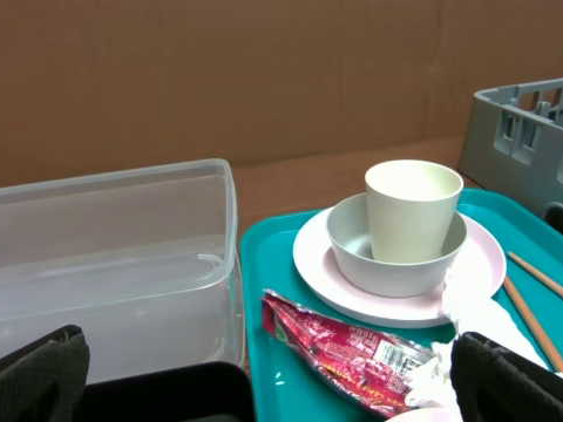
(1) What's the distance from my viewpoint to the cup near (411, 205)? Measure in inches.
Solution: That's 11.7 in.
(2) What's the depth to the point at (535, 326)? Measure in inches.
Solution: The depth is 11.4 in.
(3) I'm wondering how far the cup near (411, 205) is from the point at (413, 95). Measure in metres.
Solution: They're about 0.367 m apart.
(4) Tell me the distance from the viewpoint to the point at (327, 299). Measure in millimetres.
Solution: Close to 308 mm.
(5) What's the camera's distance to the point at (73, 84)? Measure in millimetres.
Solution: It's 528 mm away.
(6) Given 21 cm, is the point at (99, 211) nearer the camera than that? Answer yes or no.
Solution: No.
